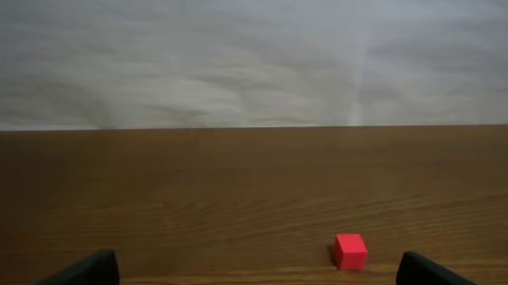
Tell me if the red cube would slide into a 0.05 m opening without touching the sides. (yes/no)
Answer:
Yes.
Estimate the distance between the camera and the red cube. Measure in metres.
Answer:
The camera is 0.302 m from the red cube.
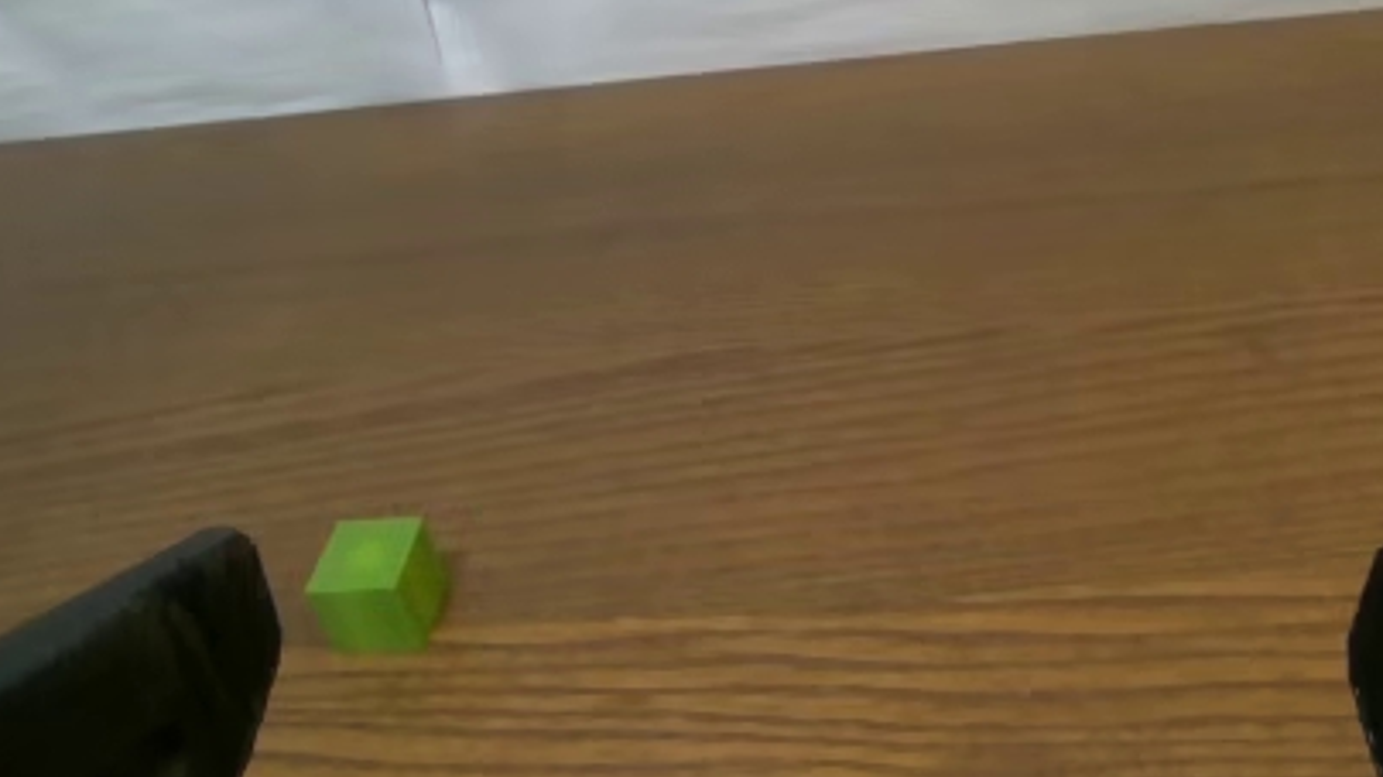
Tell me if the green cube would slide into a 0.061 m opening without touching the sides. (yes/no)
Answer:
Yes.
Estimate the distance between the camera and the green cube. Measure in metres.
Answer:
The camera is 0.312 m from the green cube.
